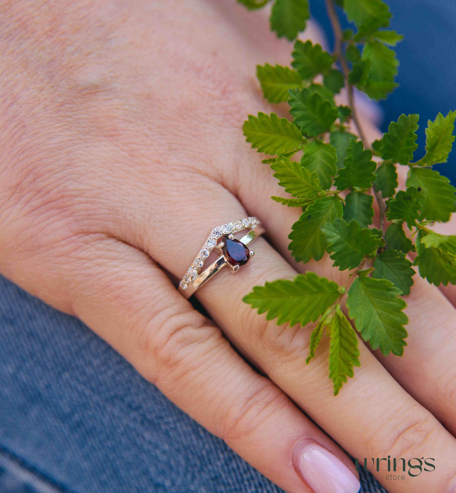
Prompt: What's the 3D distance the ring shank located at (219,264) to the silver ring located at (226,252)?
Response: approx. 3 mm

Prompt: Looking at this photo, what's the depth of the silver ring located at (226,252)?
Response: approx. 100 mm

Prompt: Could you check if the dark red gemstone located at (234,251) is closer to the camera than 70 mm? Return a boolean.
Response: false

